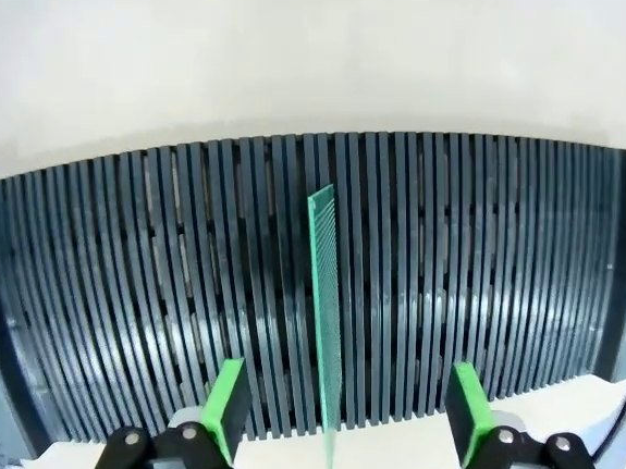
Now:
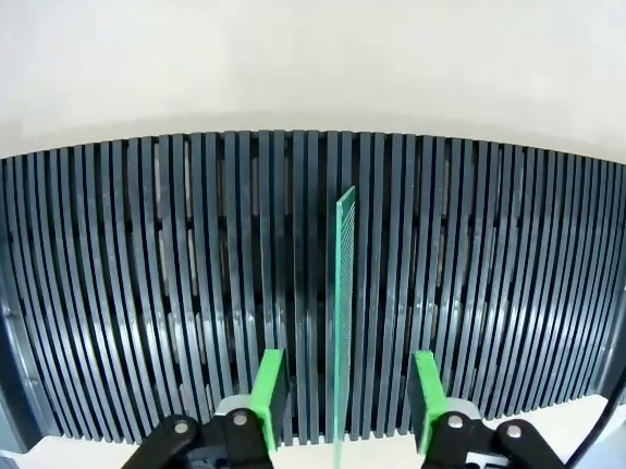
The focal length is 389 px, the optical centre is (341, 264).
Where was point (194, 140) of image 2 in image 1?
[180, 151]
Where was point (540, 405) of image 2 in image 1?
[532, 387]
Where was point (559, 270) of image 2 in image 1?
[539, 253]
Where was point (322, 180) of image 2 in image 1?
[302, 180]
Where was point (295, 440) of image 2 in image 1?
[294, 431]
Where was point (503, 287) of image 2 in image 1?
[484, 273]
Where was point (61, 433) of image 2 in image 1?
[69, 438]
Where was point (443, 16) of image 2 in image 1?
[410, 17]
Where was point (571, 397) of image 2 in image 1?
[563, 378]
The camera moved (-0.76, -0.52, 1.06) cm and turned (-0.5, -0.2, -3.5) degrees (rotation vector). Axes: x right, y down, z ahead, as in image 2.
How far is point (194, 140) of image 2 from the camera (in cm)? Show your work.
In image 1: (180, 151)
Lens distortion: too large to triangulate
Depth by eye: about 16.6 cm
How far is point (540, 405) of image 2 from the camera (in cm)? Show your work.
In image 1: (532, 387)
Lens distortion: too large to triangulate
Depth by eye: about 24.9 cm
